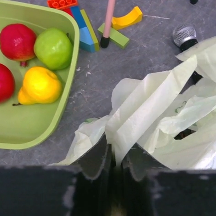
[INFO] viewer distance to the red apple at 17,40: 379 millimeters.
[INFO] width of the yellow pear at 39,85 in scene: 74 millimeters.
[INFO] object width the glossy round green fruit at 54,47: 69 millimeters.
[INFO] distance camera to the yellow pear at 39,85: 353 millimeters.
